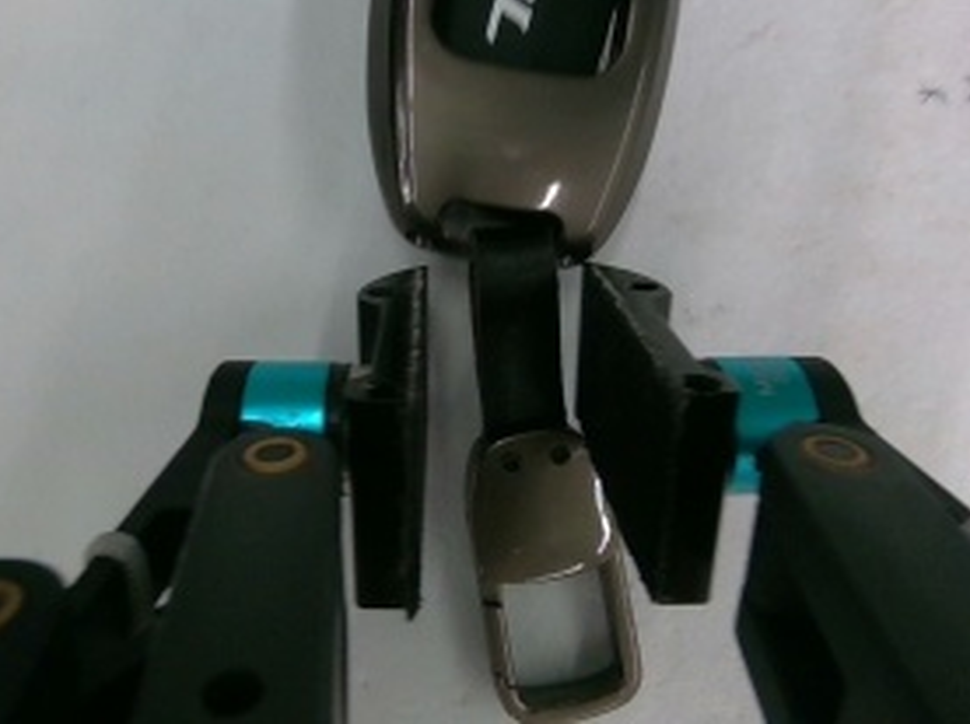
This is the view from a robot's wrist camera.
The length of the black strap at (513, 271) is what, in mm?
28mm.
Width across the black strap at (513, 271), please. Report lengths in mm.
11mm.
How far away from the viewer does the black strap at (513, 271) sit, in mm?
98mm.
